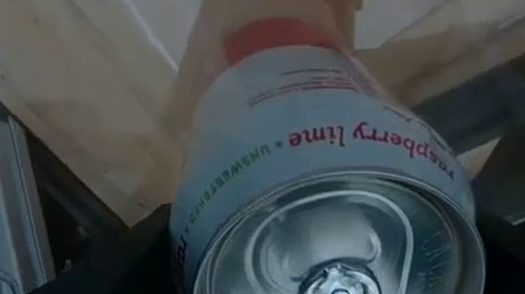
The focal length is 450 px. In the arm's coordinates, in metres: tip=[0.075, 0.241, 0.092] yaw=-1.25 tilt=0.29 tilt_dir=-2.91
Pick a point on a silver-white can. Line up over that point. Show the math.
Silver-white can: pixel (321, 226)
Where the gripper would land: (313, 220)
Error right in the image ≈ -0.001 m
Error up in the image ≈ 0.020 m
Image right, in the arm's axes = (cos(yaw), sin(yaw)) = (cos(-1.25), sin(-1.25)) = (0.315, -0.949)
Image up, in the arm's axes = (-sin(yaw), cos(yaw)) = (0.949, 0.315)
Move = error right × image right + error up × image up = -0.001 × (0.315, -0.949) + 0.020 × (0.949, 0.315) = (0.019, 0.007) m
Target = tip + move = (0.075, 0.241) + (0.019, 0.007) = (0.094, 0.248) m
Length of the move = √(0.019² + 0.007²) = 0.02025 m
Lined up to begin with (within 0.02 m)? 0.02025 ≥ 0.02, so no
